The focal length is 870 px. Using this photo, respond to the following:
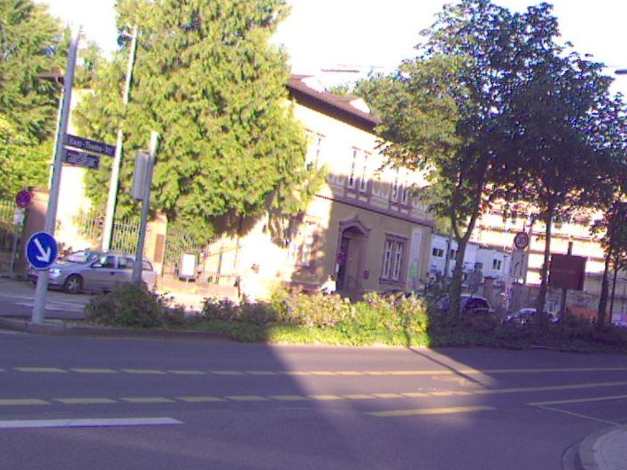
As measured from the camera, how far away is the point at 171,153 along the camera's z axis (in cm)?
3719

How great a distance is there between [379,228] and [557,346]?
22.9m

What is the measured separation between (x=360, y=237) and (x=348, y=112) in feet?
24.4

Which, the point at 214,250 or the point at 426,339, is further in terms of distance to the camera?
the point at 214,250

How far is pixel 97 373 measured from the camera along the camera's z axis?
37.6 ft

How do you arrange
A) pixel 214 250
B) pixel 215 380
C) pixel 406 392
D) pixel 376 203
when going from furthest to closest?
1. pixel 376 203
2. pixel 214 250
3. pixel 406 392
4. pixel 215 380

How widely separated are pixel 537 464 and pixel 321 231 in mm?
38955

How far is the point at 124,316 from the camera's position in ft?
53.2

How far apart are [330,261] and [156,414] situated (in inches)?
1559

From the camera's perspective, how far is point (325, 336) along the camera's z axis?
1991 cm

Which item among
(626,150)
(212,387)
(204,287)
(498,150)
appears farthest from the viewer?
(204,287)

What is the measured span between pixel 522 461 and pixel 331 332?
11374 mm

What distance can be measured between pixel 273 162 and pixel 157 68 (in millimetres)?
5776

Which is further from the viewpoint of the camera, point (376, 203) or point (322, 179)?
point (376, 203)

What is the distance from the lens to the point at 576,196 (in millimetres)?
29770

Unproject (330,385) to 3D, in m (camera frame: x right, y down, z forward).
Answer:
(0.28, 2.18, 13.30)

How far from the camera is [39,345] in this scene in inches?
539

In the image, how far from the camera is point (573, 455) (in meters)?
9.90

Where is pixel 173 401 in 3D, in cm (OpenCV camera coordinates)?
(-150, 178, 1010)

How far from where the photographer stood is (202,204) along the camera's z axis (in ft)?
131

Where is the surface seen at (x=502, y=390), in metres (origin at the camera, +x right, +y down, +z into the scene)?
(3.44, 2.75, 15.66)

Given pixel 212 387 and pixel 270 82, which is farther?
pixel 270 82

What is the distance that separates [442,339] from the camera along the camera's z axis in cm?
2375
